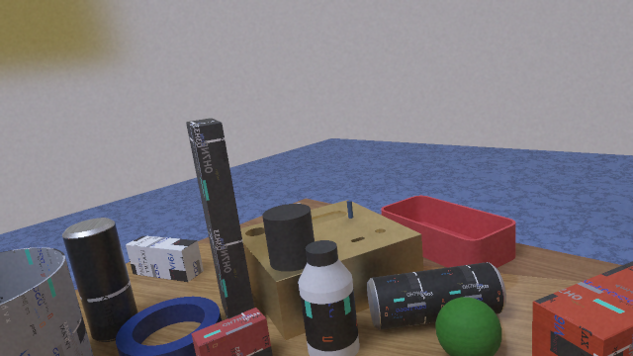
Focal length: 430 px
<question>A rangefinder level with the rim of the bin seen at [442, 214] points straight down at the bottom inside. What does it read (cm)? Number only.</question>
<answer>4.5</answer>
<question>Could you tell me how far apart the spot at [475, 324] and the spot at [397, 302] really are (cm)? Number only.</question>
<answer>8.3</answer>
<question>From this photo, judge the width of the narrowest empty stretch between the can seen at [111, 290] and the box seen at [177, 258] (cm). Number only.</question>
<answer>9.0</answer>
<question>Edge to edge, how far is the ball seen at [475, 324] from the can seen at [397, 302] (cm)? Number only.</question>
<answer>1.1</answer>
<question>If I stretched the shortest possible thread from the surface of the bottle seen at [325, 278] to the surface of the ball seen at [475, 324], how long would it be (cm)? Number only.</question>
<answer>7.4</answer>
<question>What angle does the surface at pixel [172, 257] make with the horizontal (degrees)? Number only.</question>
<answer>90</answer>
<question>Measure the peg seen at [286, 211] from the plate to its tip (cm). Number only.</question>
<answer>5.7</answer>
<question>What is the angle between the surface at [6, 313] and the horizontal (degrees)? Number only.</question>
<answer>90</answer>
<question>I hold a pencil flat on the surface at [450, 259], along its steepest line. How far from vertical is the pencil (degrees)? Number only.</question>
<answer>0</answer>
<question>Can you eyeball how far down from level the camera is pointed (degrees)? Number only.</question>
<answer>15</answer>
